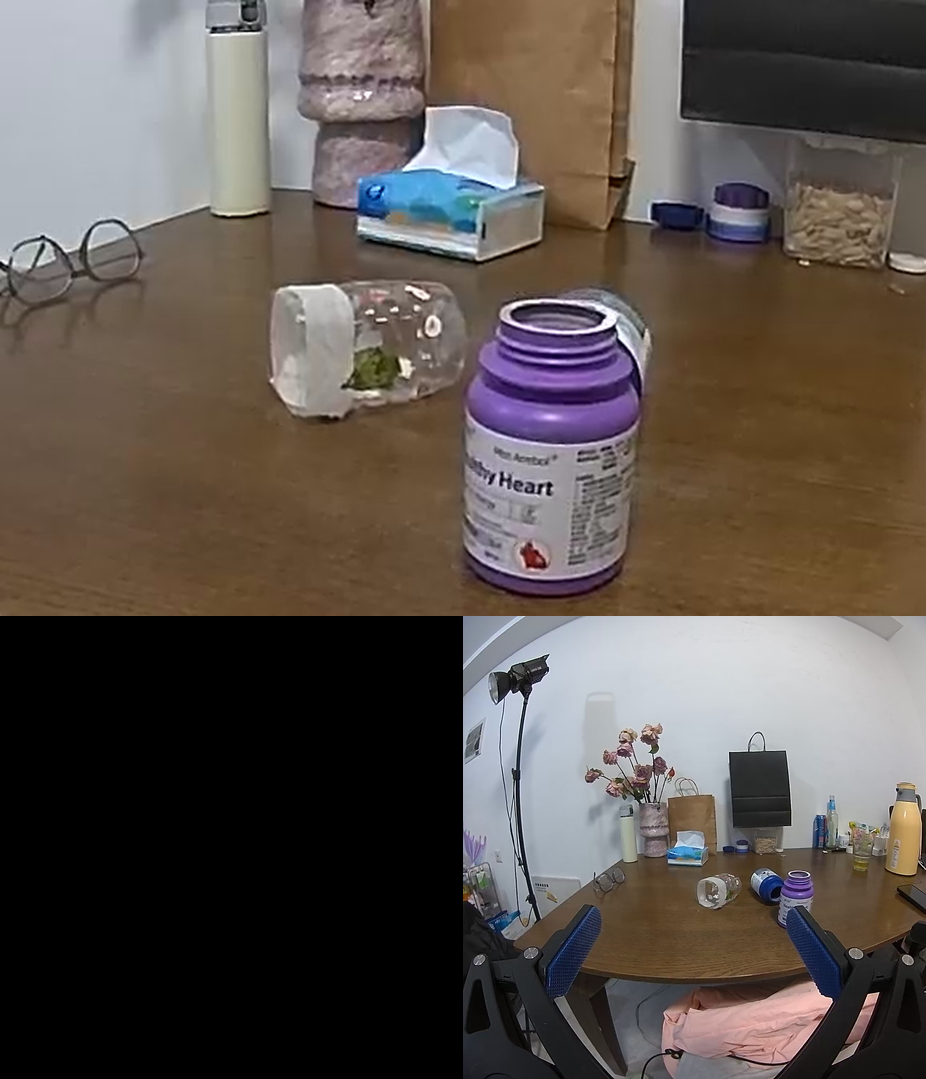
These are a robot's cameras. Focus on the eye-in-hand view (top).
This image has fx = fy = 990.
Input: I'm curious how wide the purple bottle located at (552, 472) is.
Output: about 6.4 cm
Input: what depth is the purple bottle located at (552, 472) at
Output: about 34.9 cm
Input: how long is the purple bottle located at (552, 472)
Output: about 11.3 cm
